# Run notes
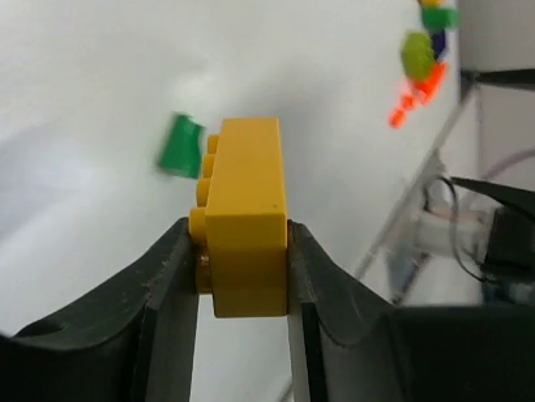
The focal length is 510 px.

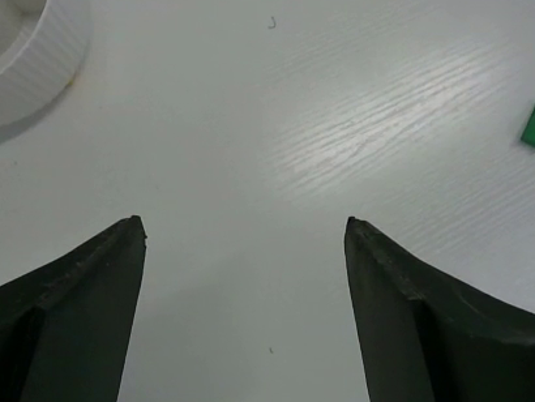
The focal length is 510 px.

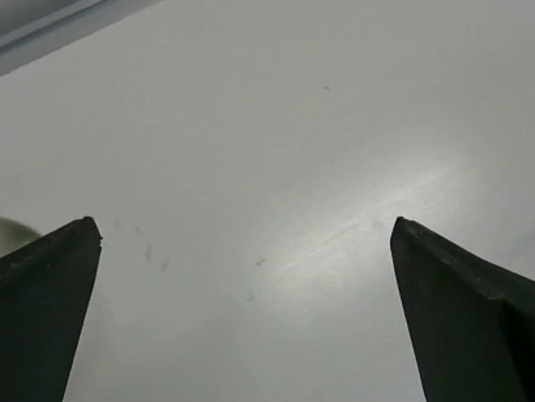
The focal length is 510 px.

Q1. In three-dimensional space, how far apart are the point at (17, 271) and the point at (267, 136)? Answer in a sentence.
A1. The estimated distance from the point at (267, 136) to the point at (17, 271) is 38.6 cm.

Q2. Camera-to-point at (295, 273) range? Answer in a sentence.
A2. From where the picture was taken, the point at (295, 273) is about 45.4 cm away.

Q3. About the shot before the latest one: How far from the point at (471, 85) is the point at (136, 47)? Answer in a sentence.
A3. The estimated distance from the point at (471, 85) to the point at (136, 47) is 23.4 cm.

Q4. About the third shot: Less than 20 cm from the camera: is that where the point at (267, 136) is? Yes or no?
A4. No

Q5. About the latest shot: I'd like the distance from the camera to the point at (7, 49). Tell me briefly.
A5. The point at (7, 49) is at a depth of 48.5 cm.

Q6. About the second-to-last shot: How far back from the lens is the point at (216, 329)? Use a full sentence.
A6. The camera's distance to the point at (216, 329) comes out to 33.7 cm.

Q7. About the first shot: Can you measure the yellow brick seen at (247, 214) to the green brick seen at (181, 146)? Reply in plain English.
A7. Straight-line distance, the yellow brick seen at (247, 214) to the green brick seen at (181, 146): 16.4 cm.

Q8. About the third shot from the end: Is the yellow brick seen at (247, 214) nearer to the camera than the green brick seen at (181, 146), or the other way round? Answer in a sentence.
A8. Depth-wise, of the green brick seen at (181, 146) and the yellow brick seen at (247, 214), the nearer is the yellow brick.

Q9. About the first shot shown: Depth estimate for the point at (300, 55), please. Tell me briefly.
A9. The camera depth at the point at (300, 55) is 37.4 cm.

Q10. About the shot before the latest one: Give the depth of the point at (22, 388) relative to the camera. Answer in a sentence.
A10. From where the picture was taken, the point at (22, 388) is about 7.9 cm away.

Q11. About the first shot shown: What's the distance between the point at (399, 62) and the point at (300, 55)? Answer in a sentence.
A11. The actual distance between the point at (399, 62) and the point at (300, 55) is close to 21.0 cm.

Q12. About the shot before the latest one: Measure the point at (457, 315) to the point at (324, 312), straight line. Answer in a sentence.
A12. The segment joining the point at (457, 315) and the point at (324, 312) has a length of 26.9 cm.

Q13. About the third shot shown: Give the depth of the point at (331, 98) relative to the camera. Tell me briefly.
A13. The point at (331, 98) is at a depth of 49.3 cm.

